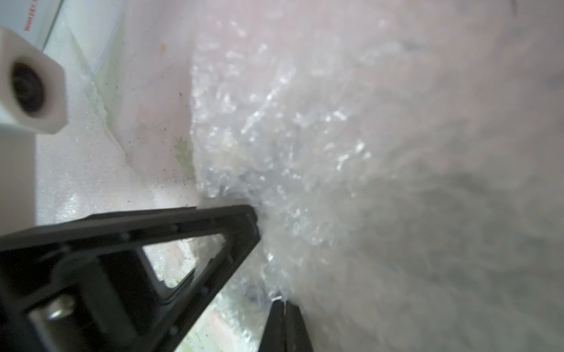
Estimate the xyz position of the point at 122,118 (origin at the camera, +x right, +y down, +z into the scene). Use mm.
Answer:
(-157, -53, 224)

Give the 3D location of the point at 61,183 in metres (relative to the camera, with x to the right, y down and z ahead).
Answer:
(-0.330, 0.010, 0.339)

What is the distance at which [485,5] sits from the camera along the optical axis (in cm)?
8.3

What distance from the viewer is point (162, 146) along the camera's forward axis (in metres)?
0.198

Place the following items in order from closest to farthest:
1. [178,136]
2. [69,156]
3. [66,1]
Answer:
[178,136] → [66,1] → [69,156]

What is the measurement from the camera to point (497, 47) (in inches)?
3.27

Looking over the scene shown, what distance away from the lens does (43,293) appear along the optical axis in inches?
2.74

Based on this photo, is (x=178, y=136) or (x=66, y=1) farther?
(x=66, y=1)

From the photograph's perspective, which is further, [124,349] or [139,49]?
[139,49]

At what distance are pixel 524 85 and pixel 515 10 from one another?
0.025 meters

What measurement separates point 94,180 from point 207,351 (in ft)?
0.755

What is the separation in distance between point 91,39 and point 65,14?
59 mm

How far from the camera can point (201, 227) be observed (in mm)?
102

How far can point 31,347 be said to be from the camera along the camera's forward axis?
0.223 ft

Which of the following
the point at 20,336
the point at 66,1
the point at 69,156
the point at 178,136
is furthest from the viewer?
the point at 69,156

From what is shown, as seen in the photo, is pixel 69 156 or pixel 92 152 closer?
pixel 92 152

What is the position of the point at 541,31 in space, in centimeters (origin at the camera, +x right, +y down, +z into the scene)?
(9.0, -4.7, 7.7)

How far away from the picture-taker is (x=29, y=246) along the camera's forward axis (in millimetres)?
70

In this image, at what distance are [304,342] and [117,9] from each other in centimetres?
27.0

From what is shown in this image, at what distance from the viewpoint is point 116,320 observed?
85 mm

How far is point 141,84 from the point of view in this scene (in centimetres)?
19.9

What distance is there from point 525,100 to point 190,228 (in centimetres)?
13.9

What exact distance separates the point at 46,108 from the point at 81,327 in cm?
8.6
